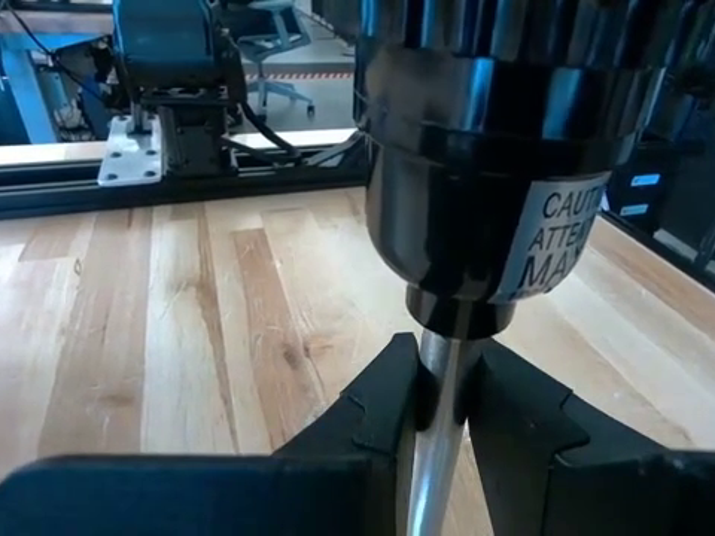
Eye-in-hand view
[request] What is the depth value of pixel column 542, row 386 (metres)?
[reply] 0.074
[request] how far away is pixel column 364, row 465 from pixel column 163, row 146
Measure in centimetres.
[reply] 42.9
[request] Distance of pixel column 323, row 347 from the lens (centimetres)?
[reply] 29.0
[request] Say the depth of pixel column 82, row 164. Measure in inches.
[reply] 17.1
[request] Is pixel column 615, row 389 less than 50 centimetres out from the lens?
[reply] yes
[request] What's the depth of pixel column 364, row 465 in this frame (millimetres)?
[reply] 34
